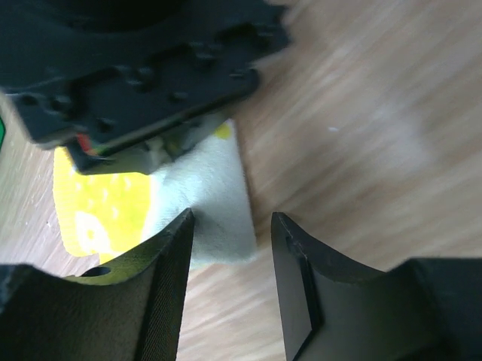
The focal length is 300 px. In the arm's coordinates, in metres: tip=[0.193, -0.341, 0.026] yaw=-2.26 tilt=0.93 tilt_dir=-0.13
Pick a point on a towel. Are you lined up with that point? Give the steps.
Towel: at (108, 212)
Spot straight below the gripper: (243, 215)
Gap right in the image: about -0.102 m
Gap up in the image: about -0.009 m
Image right, in the arm's axes = (cos(yaw), sin(yaw)) = (cos(-2.26), sin(-2.26)) = (-0.636, -0.772)
Image up, in the arm's axes = (-sin(yaw), cos(yaw)) = (0.772, -0.636)
Move = gap right * image right + gap up * image up = -0.102 * (-0.636, -0.772) + (-0.009) * (0.772, -0.636) = (0.058, 0.084) m
New position = tip + move = (0.193, -0.341) + (0.058, 0.084) = (0.251, -0.257) m
Length of the move = sqrt(0.058^2 + 0.084^2) = 0.102 m
Lined up (within 0.02 m)? 0.102 >= 0.02, so no
